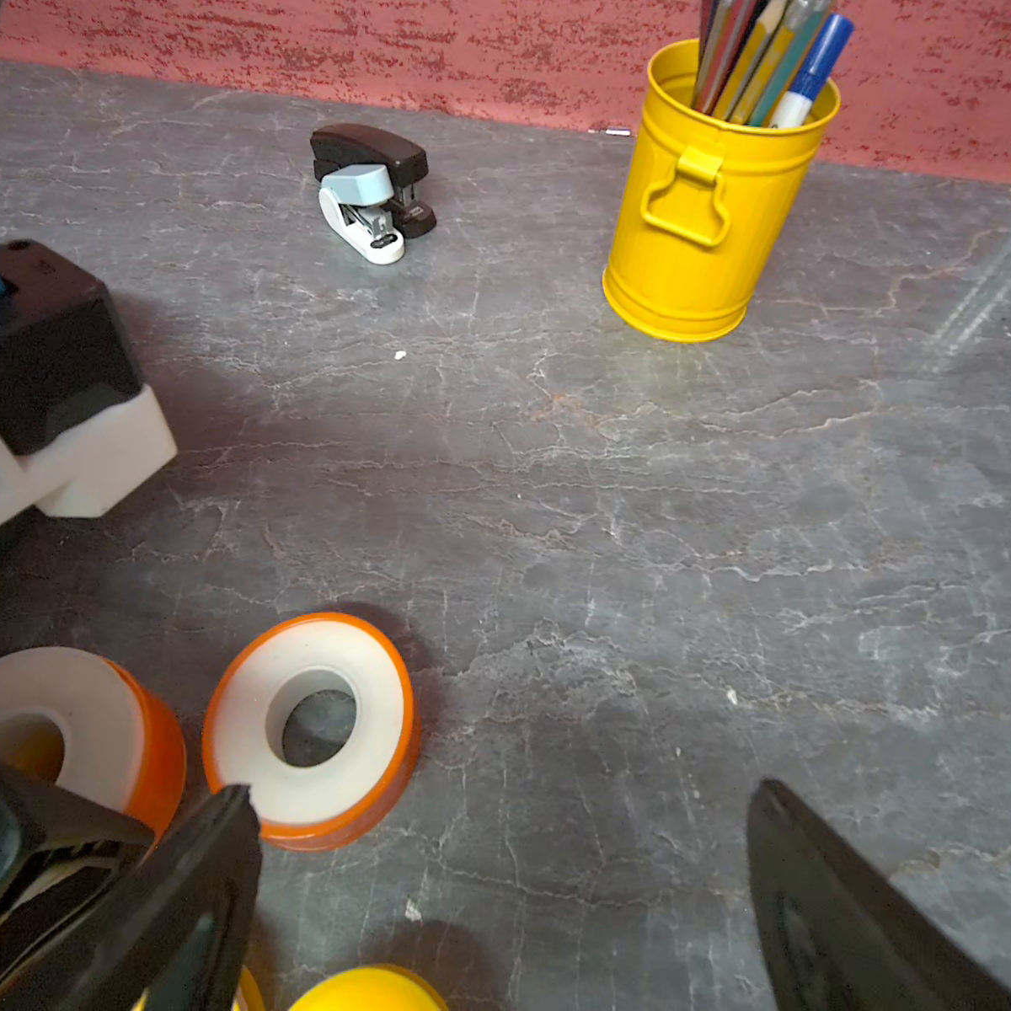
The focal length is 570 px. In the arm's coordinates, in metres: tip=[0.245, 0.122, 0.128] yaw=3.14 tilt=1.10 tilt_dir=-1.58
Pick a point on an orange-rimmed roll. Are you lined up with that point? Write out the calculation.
Orange-rimmed roll: at (316, 805)
Going straight down, the gripper lands at: (493, 884)
Gap right in the picture ≈ -0.057 m
Gap up in the picture ≈ 0.017 m
Picture right, in the arm's axes = (cos(yaw), sin(yaw)) = (cos(3.14), sin(3.14)) = (-1.000, 0.002)
Picture up, in the arm's axes = (-sin(yaw), cos(yaw)) = (-0.002, -1.000)
Move = gap right · picture right + gap up · picture up = -0.057 · (-1.000, 0.002) + 0.017 · (-0.002, -1.000) = (0.057, -0.017) m
Target = tip + move = (0.245, 0.122) + (0.057, -0.017) = (0.302, 0.105) m
Distance to move = √(0.057² + (-0.017)²) = 0.059 m
Lined up (within 0.02 m)? 0.059 ≥ 0.02, so no
